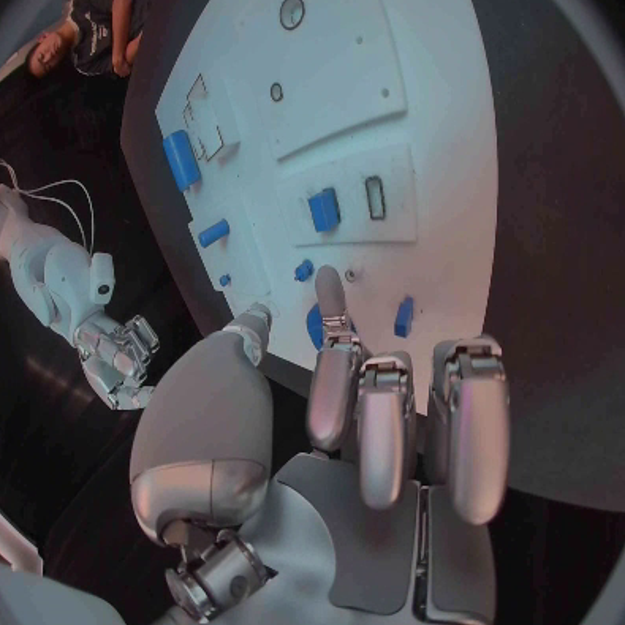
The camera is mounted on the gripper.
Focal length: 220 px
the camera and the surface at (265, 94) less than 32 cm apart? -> Yes.
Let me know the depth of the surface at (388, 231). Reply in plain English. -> 15 cm or so.
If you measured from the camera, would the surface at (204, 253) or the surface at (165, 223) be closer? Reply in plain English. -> the surface at (204, 253)
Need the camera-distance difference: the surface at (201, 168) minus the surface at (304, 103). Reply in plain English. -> It's 11 cm deeper.
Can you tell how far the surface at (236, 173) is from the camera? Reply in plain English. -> About 21 cm.
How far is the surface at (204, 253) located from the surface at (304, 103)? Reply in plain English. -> Just about 25 cm.
